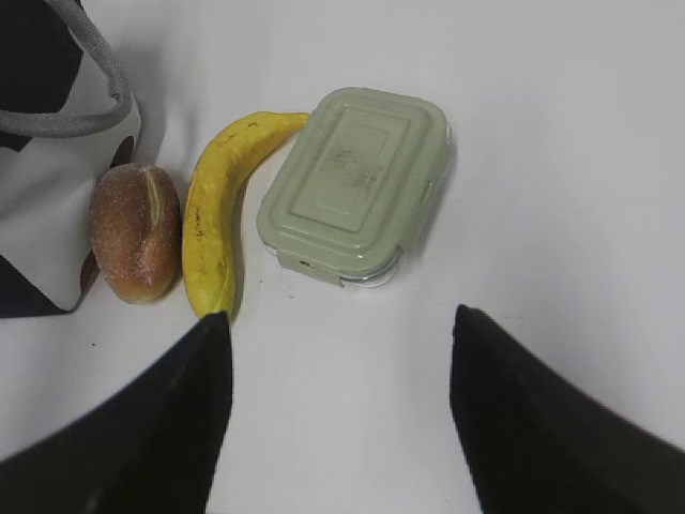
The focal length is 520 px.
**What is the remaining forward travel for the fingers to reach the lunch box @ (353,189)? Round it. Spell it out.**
Twenty-three centimetres.

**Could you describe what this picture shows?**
A robot's gripper hovers over a white surface where a banana and a bread roll lie between a lidded green container and a black and grey bag.

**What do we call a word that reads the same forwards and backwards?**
It's called a palindrome.

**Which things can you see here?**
I can see a banana, a brown bread roll, a pale green lidded container, part of a black and grey bag with a strap, and two dark gripper fingers.

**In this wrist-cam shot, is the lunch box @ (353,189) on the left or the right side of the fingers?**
Right.

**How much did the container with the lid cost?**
I can't tell its price from the photo.

